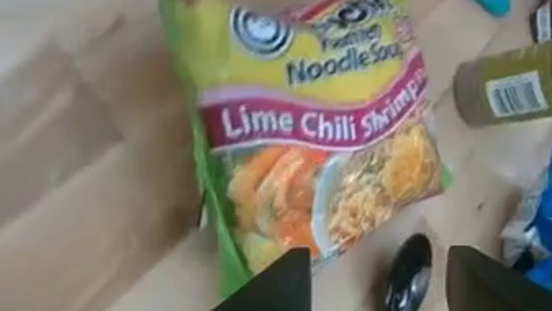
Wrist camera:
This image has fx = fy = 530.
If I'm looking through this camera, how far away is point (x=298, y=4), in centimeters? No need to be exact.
~26 cm

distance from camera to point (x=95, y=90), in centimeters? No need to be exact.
~20 cm

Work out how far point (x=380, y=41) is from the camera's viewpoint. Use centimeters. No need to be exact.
~22 cm

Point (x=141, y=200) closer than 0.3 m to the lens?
yes

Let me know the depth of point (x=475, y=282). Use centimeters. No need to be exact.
~9 cm

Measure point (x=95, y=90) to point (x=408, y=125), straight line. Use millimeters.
~128 mm

